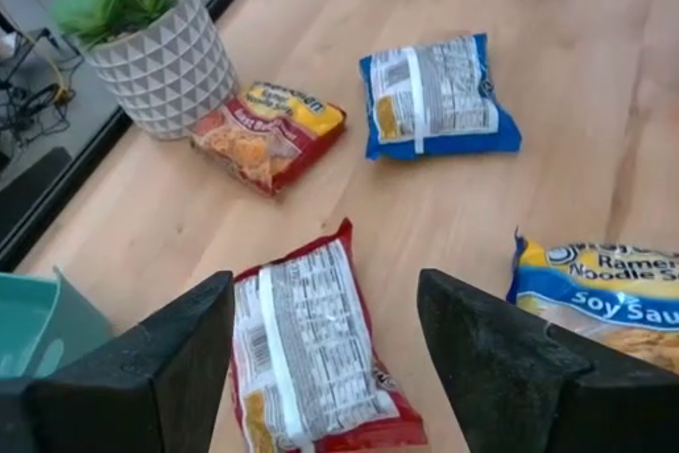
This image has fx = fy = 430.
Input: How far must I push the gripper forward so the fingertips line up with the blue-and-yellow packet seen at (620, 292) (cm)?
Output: 9.9 cm along the approach axis.
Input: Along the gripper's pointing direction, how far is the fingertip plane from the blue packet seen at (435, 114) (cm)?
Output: 24.5 cm in the pointing direction.
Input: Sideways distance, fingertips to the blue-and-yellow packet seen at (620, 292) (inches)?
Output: 6.4 in to the right.
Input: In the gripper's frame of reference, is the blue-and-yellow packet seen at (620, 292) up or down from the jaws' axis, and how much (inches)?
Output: It's 2.2 in down in the gripper's frame.
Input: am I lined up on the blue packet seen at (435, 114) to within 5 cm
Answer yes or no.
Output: no
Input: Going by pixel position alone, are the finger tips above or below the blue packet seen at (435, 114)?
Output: In the frame, the finger tips are below the blue packet seen at (435, 114).
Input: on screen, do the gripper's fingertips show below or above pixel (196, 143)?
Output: The gripper's fingertips appear below pixel (196, 143) in the frame.
